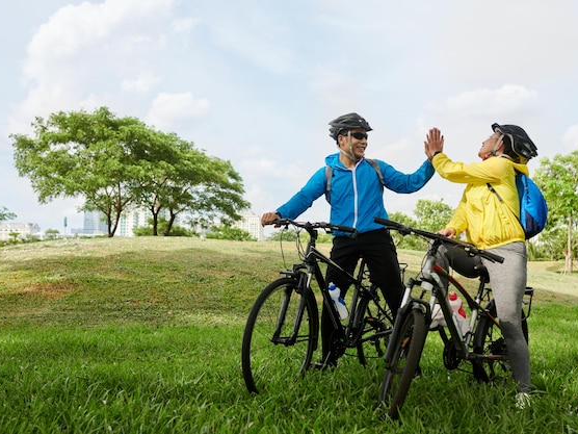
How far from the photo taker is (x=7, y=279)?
45.4 ft

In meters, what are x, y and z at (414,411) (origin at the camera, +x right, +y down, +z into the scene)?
(0.75, 1.16, 3.38)

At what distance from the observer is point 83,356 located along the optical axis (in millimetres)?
5998

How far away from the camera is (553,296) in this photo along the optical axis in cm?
1777

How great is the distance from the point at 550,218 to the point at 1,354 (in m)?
37.6

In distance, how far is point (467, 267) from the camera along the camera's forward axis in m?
4.04

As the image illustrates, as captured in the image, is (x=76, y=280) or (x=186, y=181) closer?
(x=76, y=280)

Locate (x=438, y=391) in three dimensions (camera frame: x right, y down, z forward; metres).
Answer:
(1.05, 1.22, 3.95)

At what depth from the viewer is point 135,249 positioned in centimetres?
1872

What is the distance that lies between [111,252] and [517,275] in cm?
1564

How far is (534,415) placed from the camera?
342 centimetres

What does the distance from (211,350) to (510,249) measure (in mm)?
3867

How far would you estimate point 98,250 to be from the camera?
18.2m

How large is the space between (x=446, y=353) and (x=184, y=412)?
6.41 ft

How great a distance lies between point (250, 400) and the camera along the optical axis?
3.69m

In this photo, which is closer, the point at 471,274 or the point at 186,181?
the point at 471,274

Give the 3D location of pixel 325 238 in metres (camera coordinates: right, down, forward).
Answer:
(3.06, 1.81, 46.83)

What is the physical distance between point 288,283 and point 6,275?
12520 mm

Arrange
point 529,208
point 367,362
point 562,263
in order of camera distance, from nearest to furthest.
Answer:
point 529,208, point 367,362, point 562,263

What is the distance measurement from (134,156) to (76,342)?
29.7 metres

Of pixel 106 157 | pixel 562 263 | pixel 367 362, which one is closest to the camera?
pixel 367 362

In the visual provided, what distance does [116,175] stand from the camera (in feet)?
109

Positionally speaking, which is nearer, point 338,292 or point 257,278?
point 338,292
